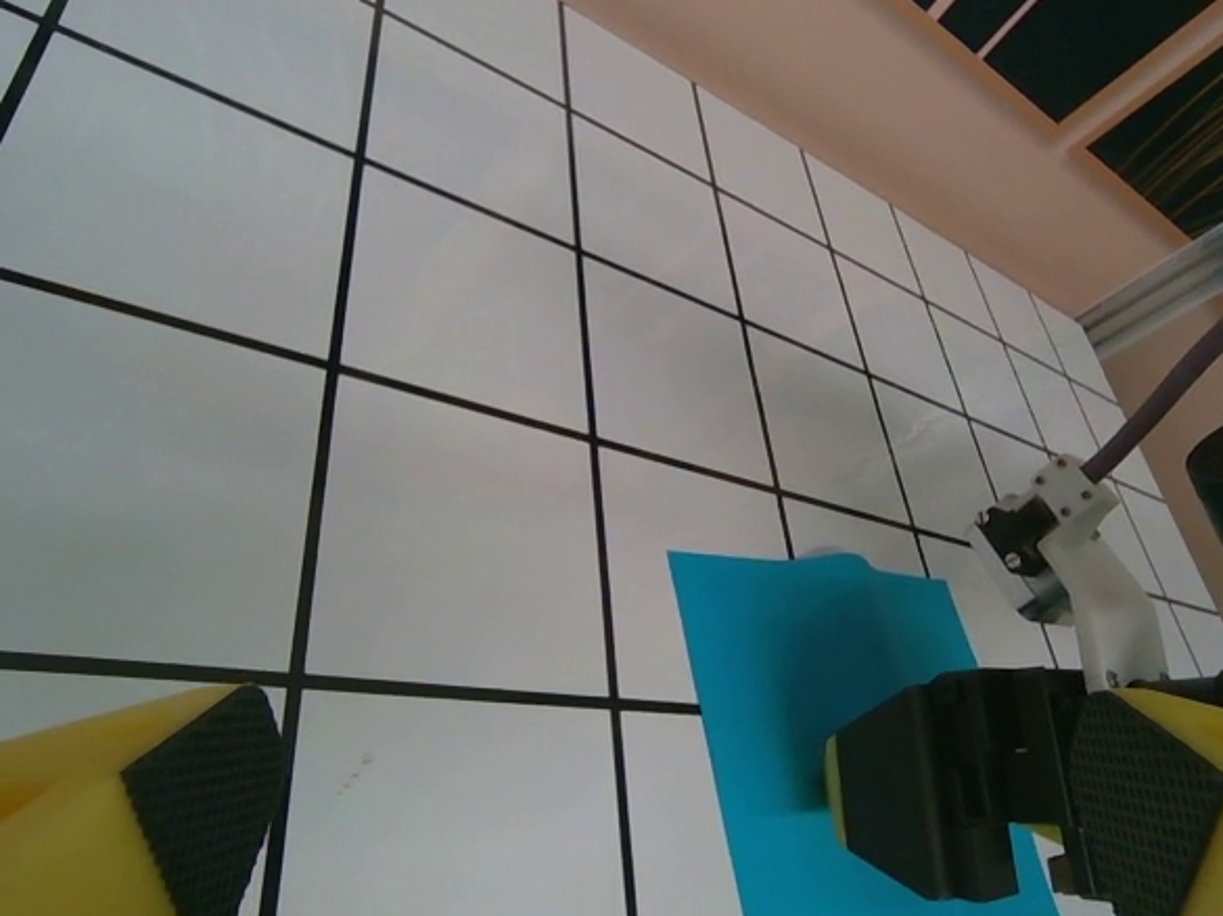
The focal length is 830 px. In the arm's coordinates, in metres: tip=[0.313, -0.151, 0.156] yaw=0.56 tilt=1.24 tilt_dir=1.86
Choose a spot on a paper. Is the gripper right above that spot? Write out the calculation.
Paper: at (805, 695)
Spot straight below the gripper: (269, 907)
Error right in the image ≈ 0.177 m
Error up in the image ≈ 0.091 m
Image right, in the arm's axes = (cos(yaw), sin(yaw)) = (cos(0.56), sin(0.56)) = (0.847, 0.531)
Image up, in the arm's axes = (-sin(yaw), cos(yaw)) = (-0.531, 0.847)
Move = error right × image right + error up × image up = 0.177 × (0.847, 0.531) + 0.091 × (-0.531, 0.847) = (0.102, 0.171) m
Goal = tip + move = (0.313, -0.151) + (0.102, 0.171) = (0.415, 0.020) m
Length of the move = √(0.102² + 0.171²) = 0.199 m
Lined up (within 0.02 m)? 0.199 ≥ 0.02, so no
